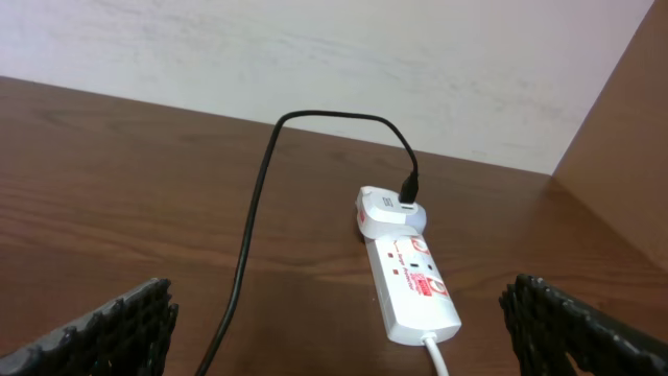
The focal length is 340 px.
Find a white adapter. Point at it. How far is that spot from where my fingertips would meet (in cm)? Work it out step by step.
Where the fingertips would meet: at (330, 310), depth ≈ 9.5 cm
White adapter: at (421, 318), depth ≈ 27.8 cm
Ahead = object depth - fingertip depth = 27.8 - 9.5 = 18.3 cm
Right of the fingertips ≈ 7.5 cm
Down from the fingertips ≈ 7.3 cm
Distance = √(ahead² + right² + down²) = √(18.3² + 7.5² + 7.3²) = 21.1 cm
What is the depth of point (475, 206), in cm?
50.5
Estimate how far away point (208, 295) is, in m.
0.283
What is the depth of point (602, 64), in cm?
58.9
